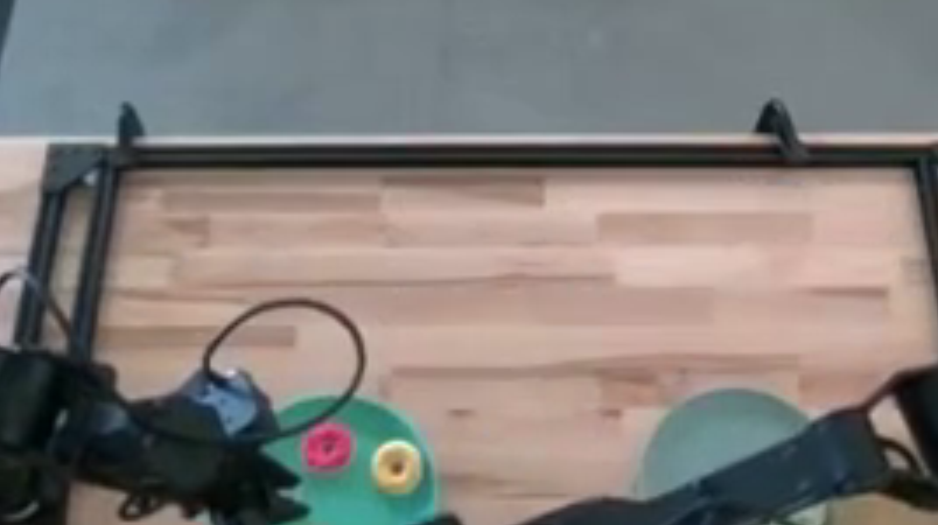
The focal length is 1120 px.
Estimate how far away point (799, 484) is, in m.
0.691
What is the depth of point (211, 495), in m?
0.835
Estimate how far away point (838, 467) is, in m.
0.682
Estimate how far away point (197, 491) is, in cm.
82.7
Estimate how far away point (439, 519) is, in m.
0.895
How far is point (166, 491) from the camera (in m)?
0.813
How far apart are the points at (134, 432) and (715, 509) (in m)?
0.375
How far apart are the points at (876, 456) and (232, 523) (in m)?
0.445
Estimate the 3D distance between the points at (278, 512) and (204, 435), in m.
0.156
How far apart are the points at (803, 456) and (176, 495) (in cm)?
44.6
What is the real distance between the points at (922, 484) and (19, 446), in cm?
57.5
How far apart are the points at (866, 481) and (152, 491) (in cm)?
49.2
